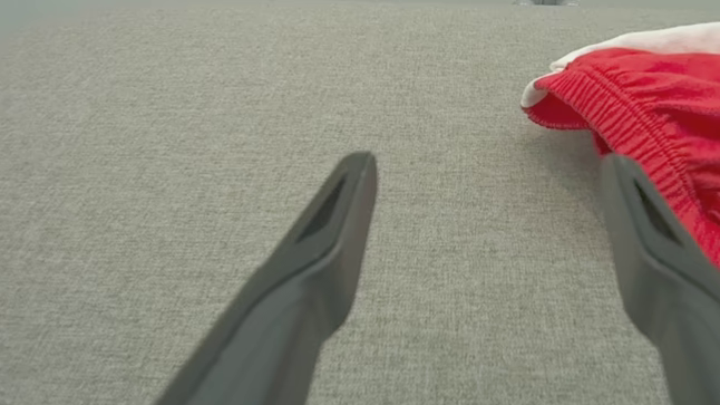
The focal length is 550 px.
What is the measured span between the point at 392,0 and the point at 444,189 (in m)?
0.558

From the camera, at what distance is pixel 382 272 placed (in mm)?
218

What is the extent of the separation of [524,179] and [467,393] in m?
0.103

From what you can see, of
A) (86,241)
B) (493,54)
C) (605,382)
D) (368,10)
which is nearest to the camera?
(605,382)

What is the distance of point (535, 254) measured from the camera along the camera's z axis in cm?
21.2

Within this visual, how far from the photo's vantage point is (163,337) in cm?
21.5

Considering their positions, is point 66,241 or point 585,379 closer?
point 585,379

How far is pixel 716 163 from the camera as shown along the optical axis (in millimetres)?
172

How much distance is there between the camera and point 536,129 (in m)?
0.266

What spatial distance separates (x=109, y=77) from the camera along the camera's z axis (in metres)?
0.356

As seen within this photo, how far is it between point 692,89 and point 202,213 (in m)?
0.209

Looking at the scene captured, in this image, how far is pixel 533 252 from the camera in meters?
0.213

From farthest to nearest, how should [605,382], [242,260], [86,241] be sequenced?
[86,241], [242,260], [605,382]

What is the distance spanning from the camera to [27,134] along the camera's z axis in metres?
0.320

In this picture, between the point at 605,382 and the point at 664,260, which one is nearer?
the point at 664,260

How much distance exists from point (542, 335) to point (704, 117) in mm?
98

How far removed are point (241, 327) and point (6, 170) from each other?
27.6 centimetres

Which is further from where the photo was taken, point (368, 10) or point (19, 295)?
point (368, 10)

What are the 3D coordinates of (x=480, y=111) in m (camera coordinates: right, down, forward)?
(0.065, -0.050, 0.284)

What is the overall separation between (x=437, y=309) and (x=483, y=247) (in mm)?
33

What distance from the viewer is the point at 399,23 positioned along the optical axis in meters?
0.381

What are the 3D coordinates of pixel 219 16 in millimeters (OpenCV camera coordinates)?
(-105, -141, 422)

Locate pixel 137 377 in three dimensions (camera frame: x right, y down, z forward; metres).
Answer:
(-0.073, 0.058, 0.206)
